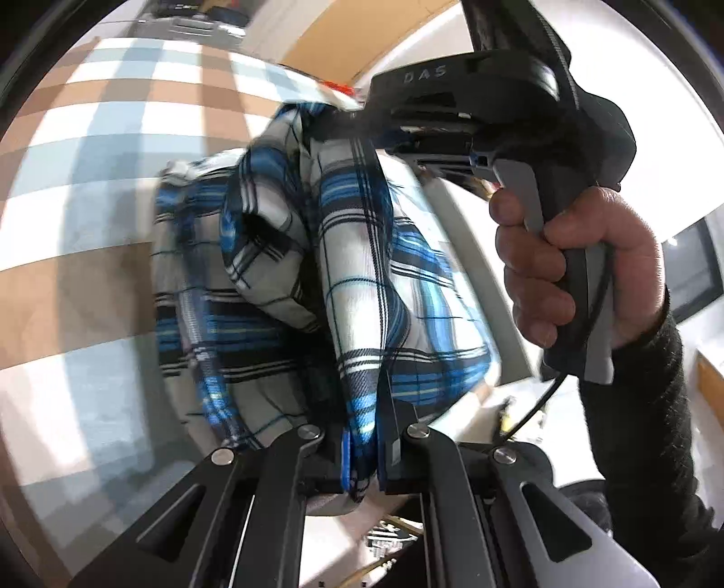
Prompt: What distance separates the spot at (253, 468) from the camera?
A. 2.5 inches
B. 1.3 inches
Response: A

Prompt: From the camera, how far is the spot at (221, 274)?
A. 5.6 inches
B. 3.6 inches
Response: A

Prompt: The spot at (508, 486) is how far from the camera?
A. 1.9 inches
B. 1.3 inches
C. 4.2 inches
D. 2.8 inches
Response: A

Prompt: Could you check if the spot at (178, 384) is closer to the camera than 10 inches?
A. No
B. Yes
Response: B

Prompt: What's the z-distance of the spot at (479, 274) from the camera?
A. 10.4 inches
B. 22.2 inches
Response: B

Prompt: I'd like the distance from the camera to the spot at (183, 262).
A. 3.3 inches
B. 5.5 inches
C. 2.0 inches
Response: B

